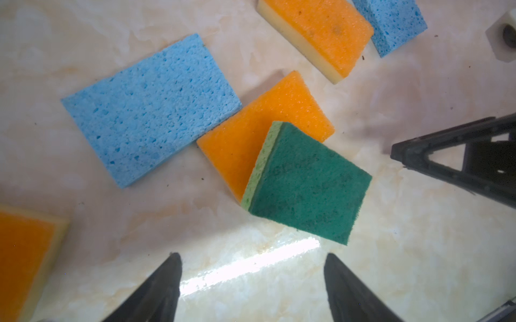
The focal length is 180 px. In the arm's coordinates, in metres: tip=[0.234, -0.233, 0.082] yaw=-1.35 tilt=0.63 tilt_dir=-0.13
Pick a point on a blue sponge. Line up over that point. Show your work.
Blue sponge: at (140, 114)
Where the gripper would land: (229, 230)
Gap right in the image ≈ -0.074 m
Gap up in the image ≈ 0.092 m
Image right, in the arm's axes = (cos(yaw), sin(yaw)) = (cos(-1.35), sin(-1.35)) = (0.219, -0.976)
Image up, in the arm's axes = (-sin(yaw), cos(yaw)) = (0.976, 0.219)
Move = gap right × image right + gap up × image up = -0.074 × (0.219, -0.976) + 0.092 × (0.976, 0.219) = (0.074, 0.092) m
New position = tip + move = (0.234, -0.233) + (0.074, 0.092) = (0.308, -0.141) m
Distance to move = √(0.074² + 0.092²) = 0.118 m
Lined up before the move (within 0.02 m)? 0.118 ≥ 0.02, so no
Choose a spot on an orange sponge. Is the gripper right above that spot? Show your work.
Orange sponge: at (232, 144)
Where the gripper would land: (229, 230)
Gap right in the image ≈ -0.001 m
Gap up in the image ≈ 0.071 m
Image right, in the arm's axes = (cos(yaw), sin(yaw)) = (cos(-1.35), sin(-1.35)) = (0.219, -0.976)
Image up, in the arm's axes = (-sin(yaw), cos(yaw)) = (0.976, 0.219)
Move = gap right × image right + gap up × image up = -0.001 × (0.219, -0.976) + 0.071 × (0.976, 0.219) = (0.069, 0.017) m
New position = tip + move = (0.234, -0.233) + (0.069, 0.017) = (0.303, -0.216) m
Distance to move = √(0.069² + 0.017²) = 0.071 m
Lined up (within 0.02 m)? 0.071 ≥ 0.02, so no
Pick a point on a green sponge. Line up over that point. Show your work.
Green sponge: at (307, 188)
Where the gripper would land: (229, 230)
Gap right in the image ≈ 0.058 m
Gap up in the image ≈ 0.036 m
Image right, in the arm's axes = (cos(yaw), sin(yaw)) = (cos(-1.35), sin(-1.35)) = (0.219, -0.976)
Image up, in the arm's axes = (-sin(yaw), cos(yaw)) = (0.976, 0.219)
Move = gap right × image right + gap up × image up = 0.058 × (0.219, -0.976) + 0.036 × (0.976, 0.219) = (0.048, -0.049) m
New position = tip + move = (0.234, -0.233) + (0.048, -0.049) = (0.282, -0.282) m
Distance to move = √(0.048² + (-0.049)²) = 0.069 m
Lined up before the move (within 0.02 m)? 0.069 ≥ 0.02, so no
